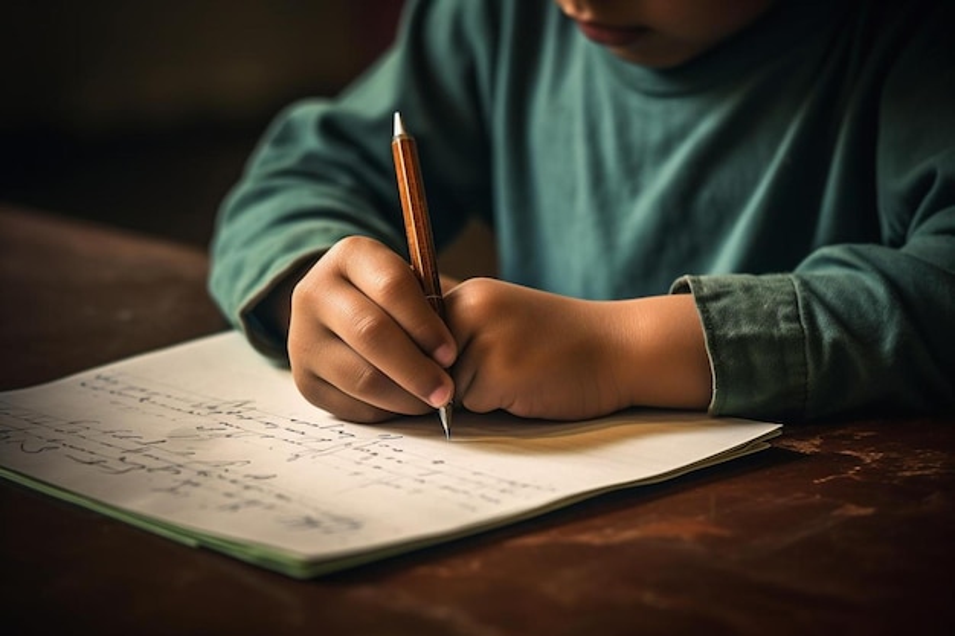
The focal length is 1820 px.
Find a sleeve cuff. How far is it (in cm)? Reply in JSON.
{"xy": [752, 343], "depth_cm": 73.5}
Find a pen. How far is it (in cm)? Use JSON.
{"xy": [418, 232], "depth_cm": 73.0}
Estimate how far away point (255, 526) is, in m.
0.63
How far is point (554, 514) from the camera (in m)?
0.65
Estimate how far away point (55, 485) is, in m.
0.68
